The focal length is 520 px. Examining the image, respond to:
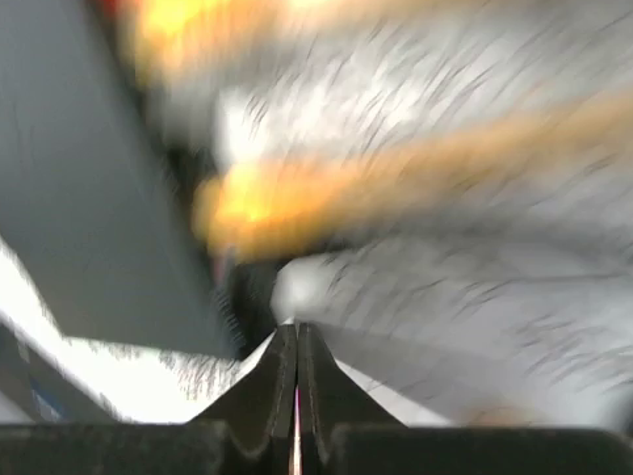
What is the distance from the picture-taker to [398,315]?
0.408 feet

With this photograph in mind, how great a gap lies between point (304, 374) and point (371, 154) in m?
0.05

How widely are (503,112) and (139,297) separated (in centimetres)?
11.6

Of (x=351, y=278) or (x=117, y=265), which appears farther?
(x=117, y=265)

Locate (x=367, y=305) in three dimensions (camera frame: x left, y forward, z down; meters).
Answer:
(-0.012, 0.127, 0.017)

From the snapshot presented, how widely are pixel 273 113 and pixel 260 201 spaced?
0.02 meters

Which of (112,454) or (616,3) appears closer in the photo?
(112,454)

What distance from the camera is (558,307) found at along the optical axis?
4.11 inches

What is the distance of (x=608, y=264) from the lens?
95 mm

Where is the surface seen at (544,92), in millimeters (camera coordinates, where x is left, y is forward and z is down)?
(-38, 89, -24)

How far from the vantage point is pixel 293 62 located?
105mm

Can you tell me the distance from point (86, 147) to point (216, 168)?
0.127ft

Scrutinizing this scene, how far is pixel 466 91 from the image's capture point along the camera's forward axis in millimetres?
94

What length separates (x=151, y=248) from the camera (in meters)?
0.14

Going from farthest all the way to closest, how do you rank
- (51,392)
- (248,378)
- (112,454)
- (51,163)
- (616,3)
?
(51,392), (51,163), (248,378), (616,3), (112,454)

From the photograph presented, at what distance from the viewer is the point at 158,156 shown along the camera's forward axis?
13.5cm

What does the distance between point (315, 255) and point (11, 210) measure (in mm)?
114

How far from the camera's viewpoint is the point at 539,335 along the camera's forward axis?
0.359ft

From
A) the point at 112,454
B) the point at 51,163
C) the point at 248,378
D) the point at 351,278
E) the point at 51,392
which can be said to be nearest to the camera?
the point at 112,454

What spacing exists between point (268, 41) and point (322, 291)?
60 mm

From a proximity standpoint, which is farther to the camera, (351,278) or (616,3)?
(351,278)

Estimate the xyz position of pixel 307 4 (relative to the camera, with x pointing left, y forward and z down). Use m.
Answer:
(0.002, 0.098, -0.043)

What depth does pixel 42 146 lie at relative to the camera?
14.7cm
